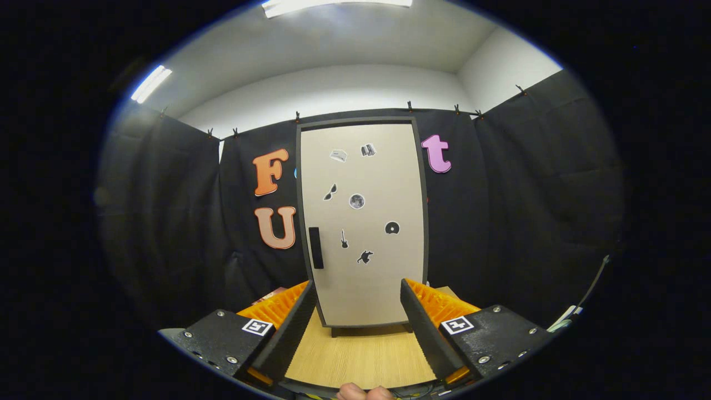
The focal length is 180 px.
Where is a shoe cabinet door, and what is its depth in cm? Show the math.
Location: (364, 222)
Edge pixels: (300, 226), (428, 215)
Span in the image = sqrt((428 - 300)^2 + (226 - 215)^2) = 128 px
True span: about 38.1 cm
Depth = focal length * true span / span in the image = 180 * 38.1 / 128 = 53.6 cm
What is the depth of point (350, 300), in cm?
53.4
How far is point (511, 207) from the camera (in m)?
0.86
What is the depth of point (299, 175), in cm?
52.4
